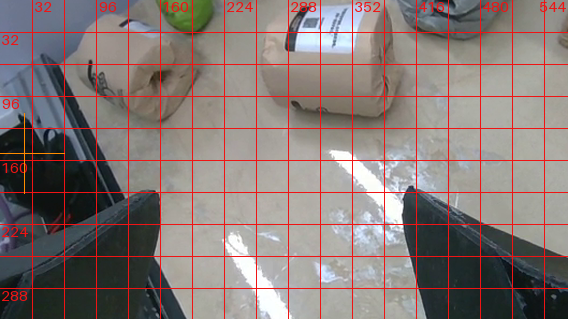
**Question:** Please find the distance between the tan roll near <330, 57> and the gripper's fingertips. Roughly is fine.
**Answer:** 0.26 metres

